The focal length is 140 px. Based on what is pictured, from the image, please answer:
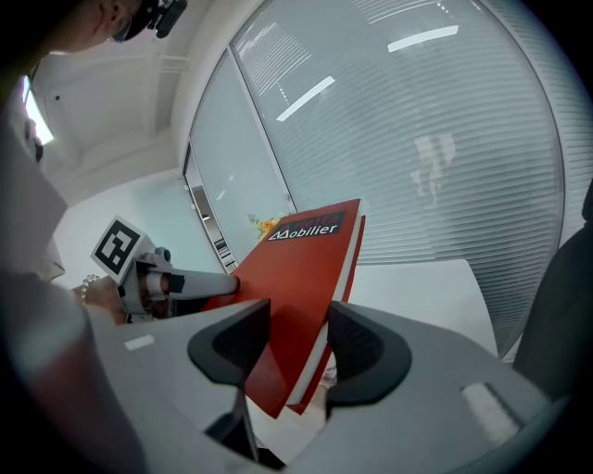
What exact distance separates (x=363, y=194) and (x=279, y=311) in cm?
46.7

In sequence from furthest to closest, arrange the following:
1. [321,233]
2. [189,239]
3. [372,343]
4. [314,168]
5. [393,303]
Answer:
[189,239]
[314,168]
[393,303]
[321,233]
[372,343]

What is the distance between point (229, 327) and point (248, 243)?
110.7cm

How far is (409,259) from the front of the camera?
1.389 ft

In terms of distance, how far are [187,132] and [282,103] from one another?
1495mm

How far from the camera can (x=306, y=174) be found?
0.564 m

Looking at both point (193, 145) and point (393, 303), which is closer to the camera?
point (393, 303)

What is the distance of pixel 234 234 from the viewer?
1.212m

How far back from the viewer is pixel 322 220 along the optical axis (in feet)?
0.594

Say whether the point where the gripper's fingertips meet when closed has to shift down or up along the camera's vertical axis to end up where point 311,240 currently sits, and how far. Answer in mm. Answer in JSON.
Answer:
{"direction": "up", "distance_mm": 44}

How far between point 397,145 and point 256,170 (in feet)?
2.194

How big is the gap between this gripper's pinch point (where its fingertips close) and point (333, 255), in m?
0.057

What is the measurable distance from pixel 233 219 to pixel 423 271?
4.124 feet

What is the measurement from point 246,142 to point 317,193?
1.708ft

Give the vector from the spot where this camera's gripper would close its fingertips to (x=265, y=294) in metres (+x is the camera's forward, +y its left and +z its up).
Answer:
(0.024, 0.026, -0.010)

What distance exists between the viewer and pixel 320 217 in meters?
0.193

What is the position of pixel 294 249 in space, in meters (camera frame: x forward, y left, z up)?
(0.161, 0.006, -0.020)

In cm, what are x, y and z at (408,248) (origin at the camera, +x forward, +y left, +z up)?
(41.8, -38.4, -5.8)

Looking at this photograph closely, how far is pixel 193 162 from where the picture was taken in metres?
1.616

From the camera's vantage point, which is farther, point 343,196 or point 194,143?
point 194,143

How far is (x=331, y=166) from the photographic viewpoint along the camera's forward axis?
0.485 meters

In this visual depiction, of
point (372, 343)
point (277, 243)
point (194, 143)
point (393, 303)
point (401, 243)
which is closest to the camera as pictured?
point (372, 343)

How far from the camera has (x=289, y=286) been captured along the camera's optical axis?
5.05 inches

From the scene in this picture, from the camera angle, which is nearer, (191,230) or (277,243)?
(277,243)

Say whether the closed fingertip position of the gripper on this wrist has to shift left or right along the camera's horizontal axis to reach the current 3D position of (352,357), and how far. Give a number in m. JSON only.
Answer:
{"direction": "right", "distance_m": 0.041}

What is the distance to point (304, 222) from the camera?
0.205m

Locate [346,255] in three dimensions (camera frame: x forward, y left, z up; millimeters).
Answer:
(128, -45, -22)
